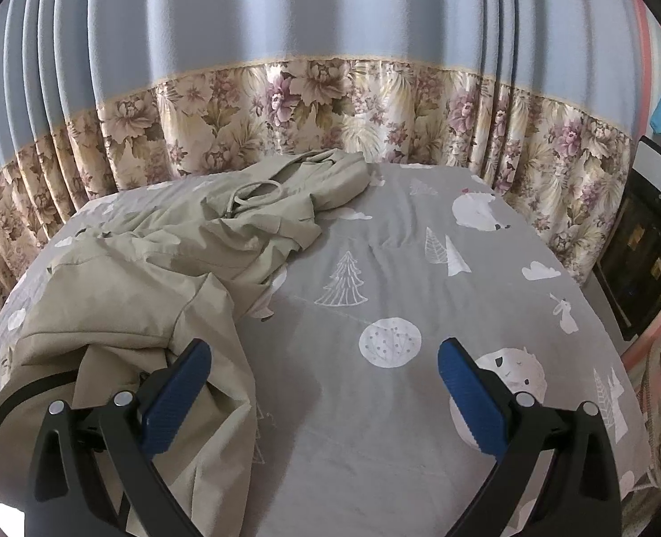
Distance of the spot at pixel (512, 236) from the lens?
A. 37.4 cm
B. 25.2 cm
A.
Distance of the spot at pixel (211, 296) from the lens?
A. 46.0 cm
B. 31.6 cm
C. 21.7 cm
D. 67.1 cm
C.
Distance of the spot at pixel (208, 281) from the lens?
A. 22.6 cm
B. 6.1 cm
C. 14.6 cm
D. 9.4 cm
A.
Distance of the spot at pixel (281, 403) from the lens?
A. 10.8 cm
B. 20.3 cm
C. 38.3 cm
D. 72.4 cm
B.
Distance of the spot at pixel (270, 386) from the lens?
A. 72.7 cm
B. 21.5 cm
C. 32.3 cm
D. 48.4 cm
B.
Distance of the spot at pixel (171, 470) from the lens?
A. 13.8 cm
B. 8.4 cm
A.
